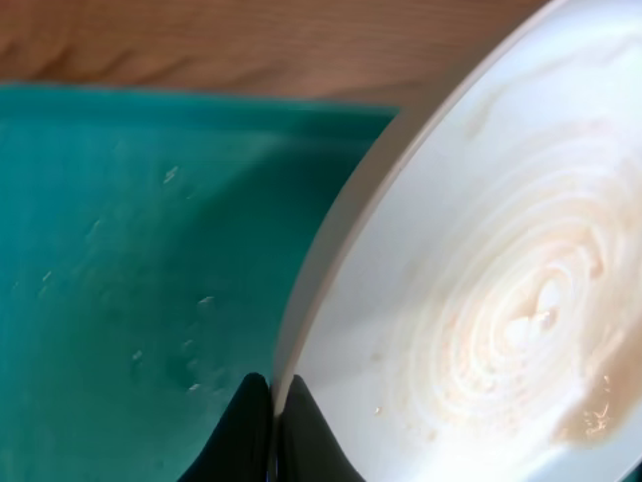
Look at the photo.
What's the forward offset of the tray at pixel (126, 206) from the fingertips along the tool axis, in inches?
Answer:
Approx. 6.1in.
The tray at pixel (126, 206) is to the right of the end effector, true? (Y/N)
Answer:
N
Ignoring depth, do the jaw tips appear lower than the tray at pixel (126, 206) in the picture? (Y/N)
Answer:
Y.
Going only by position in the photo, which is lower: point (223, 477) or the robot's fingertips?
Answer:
Point (223, 477).
